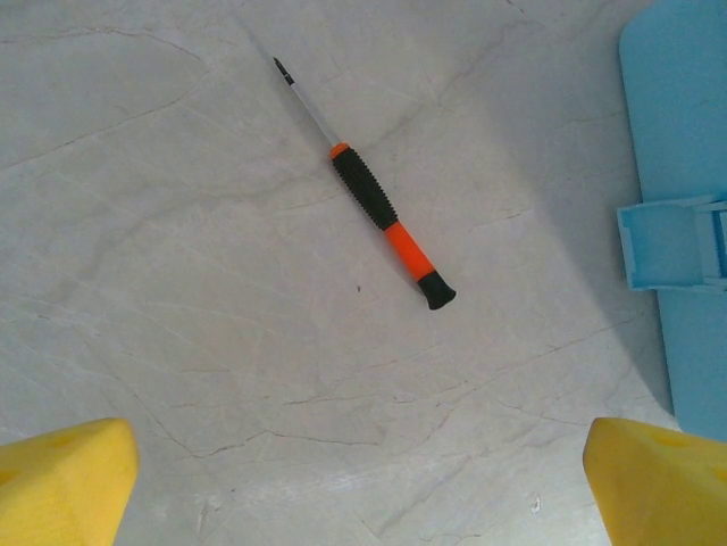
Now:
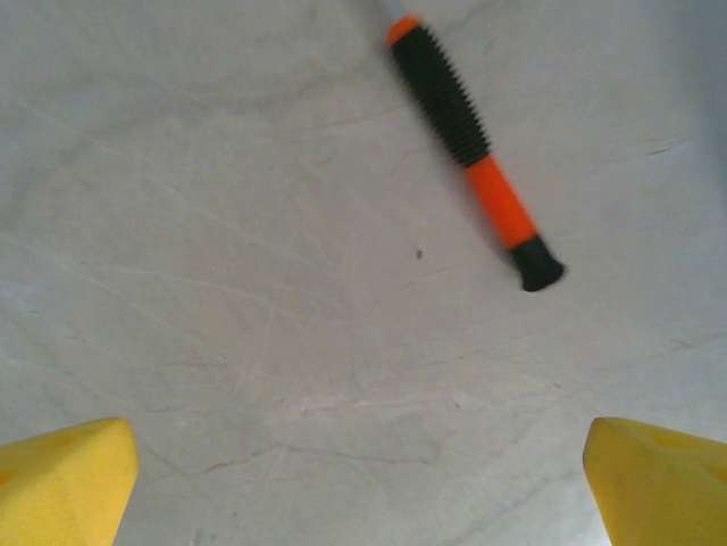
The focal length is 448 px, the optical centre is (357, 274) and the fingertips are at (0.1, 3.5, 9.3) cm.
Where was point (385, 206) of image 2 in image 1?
[334, 257]
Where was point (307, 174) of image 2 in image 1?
[282, 238]
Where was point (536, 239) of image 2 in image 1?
[435, 273]
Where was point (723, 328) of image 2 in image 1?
[580, 334]
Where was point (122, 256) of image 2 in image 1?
[160, 295]
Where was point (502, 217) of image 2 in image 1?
[410, 260]
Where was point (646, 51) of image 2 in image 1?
[494, 156]
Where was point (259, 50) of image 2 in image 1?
[251, 165]
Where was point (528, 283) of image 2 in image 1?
[432, 304]
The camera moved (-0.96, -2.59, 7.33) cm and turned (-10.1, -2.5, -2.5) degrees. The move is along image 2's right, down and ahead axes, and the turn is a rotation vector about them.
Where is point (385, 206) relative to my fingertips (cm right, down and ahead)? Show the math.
Same point in image 1: (334, 257)
Lens distortion: small
Corrected for the turn = (334, 257) rotated by (10.1, 2.5, 2.5) degrees = (356, 176)
Parallax in y = 176 − 206 = -30 px
Pixels from centre = 176 − 274 = -98 px
Depth = (focal length × move down − pixels from centre × move ahead) / parallax = (448 × (-2.59) − (-98) × 7.33) / (-30) = (-1160.32 − (-718.34)) / (-30) = -441.98 / (-30) = 14.7 cm
Right of the camera = (x − centre x) × depth / focal length = (385 − 357) × 14.7 / 448 = 0.9 cm
Down from the camera = (y − centre y) × depth / focal length = (206 − 274) × 14.7 / 448 = -2.2 cm
From the fingertips = (right, down, depth) − fingertips = (0.9, -2.2, 14.7) − (0.1, 3.5, 9.3) = (0.8, -5.7, 5.4) cm
Between the fingers? no
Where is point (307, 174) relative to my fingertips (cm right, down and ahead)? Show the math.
Same point in image 1: (282, 238)
Lens distortion: small
Corrected for the turn = (282, 238) rotated by (10.1, 2.5, 2.5) degrees = (303, 154)
Parallax in y = 154 − 174 = -20 px
Pixels from centre = 154 − 274 = -120 px
Depth = (focal length × move down − pixels from centre × move ahead) / parallax = (448 × (-2.59) − (-120) × 7.33) / (-20) = (-1160.32 − (-879.6)) / (-20) = -280.72 / (-20) = 14.0 cm
Right of the camera = (x − centre x) × depth / focal length = (307 − 357) × 14.0 / 448 = -1.6 cm
Down from the camera = (y − centre y) × depth / focal length = (174 − 274) × 14.0 / 448 = -3.1 cm
From the fingertips = (right, down, depth) − fingertips = (-1.6, -3.1, 14.0) − (0.1, 3.5, 9.3) = (-1.7, -6.6, 4.7) cm
Between the fingers? no
